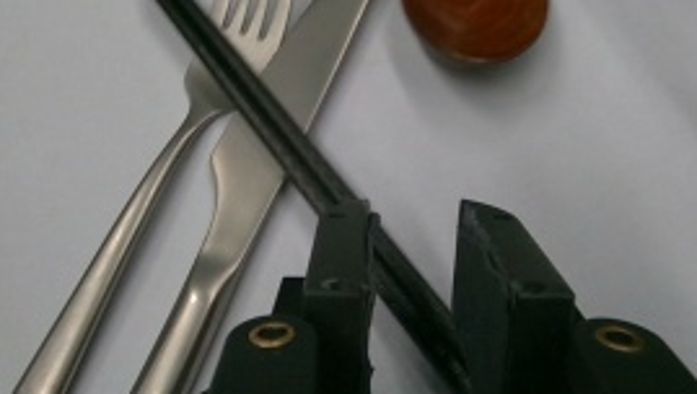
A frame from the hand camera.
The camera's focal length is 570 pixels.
Depth to the steel fork @ (198,115), please. (Unit: centimeters) No need to be exact.
Answer:
15 cm
Distance from camera to pixel (237,42) minus distance to pixel (120,263): what is it (centimeters)? No need to be exact.
Answer:
3 cm
What's the depth of the chopsticks @ (242,76) in this frame (centimeters)? No need to be exact.
Answer:
15 cm
How far does pixel (496,190) lie from the point of view of this shot (centimeters)? No need to be exact.
Answer:
14 cm
